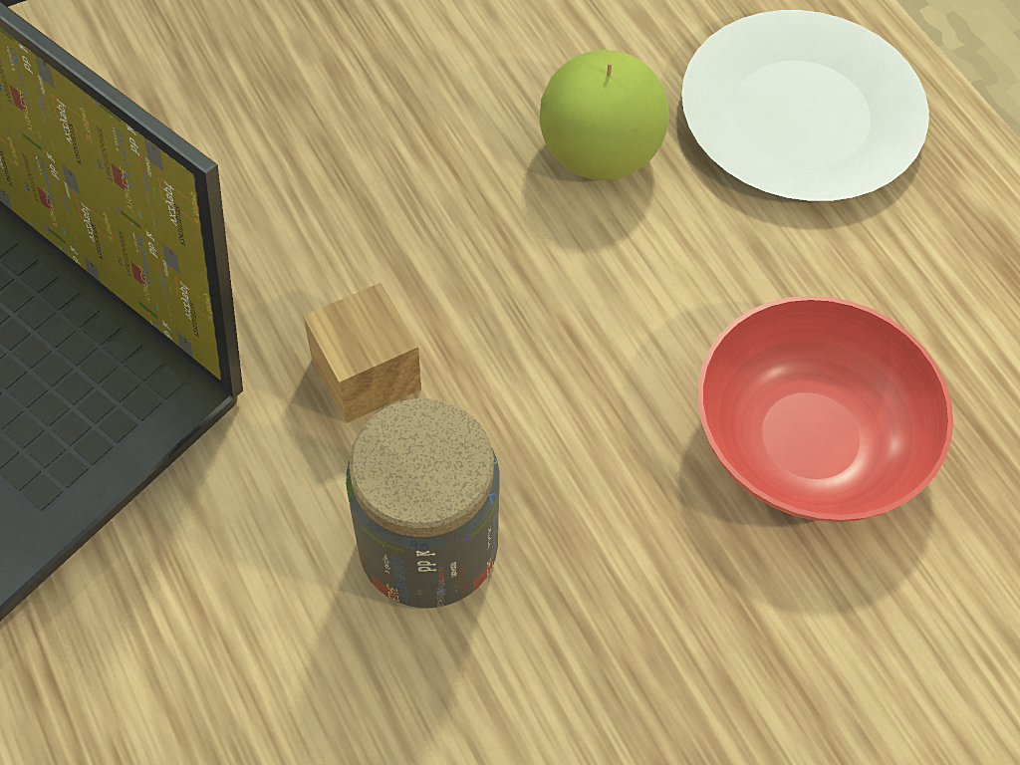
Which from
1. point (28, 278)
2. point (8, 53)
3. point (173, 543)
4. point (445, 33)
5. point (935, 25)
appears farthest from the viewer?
point (935, 25)

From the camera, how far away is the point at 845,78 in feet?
3.236

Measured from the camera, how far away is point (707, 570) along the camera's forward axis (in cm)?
81.0

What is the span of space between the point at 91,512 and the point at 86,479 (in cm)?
2.1

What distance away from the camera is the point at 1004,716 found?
0.771 meters

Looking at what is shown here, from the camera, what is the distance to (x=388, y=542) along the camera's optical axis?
2.355 ft

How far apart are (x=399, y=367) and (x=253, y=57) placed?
11.57 inches

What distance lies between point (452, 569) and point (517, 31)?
433 mm

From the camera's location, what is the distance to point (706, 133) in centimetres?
94.7

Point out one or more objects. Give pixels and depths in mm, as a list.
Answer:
- jar (424, 502): 707 mm
- bowl (825, 408): 858 mm

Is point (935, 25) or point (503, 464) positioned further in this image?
point (935, 25)

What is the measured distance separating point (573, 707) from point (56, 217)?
41.9 centimetres

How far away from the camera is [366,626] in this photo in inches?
31.11

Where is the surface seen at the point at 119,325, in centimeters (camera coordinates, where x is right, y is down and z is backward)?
(-23.8, -3.5, -86.9)

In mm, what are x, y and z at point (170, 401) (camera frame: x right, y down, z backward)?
(-200, 11, -843)

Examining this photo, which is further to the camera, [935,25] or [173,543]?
[935,25]

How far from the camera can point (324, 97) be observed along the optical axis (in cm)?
97.5

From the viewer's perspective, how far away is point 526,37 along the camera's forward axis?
100.5 centimetres
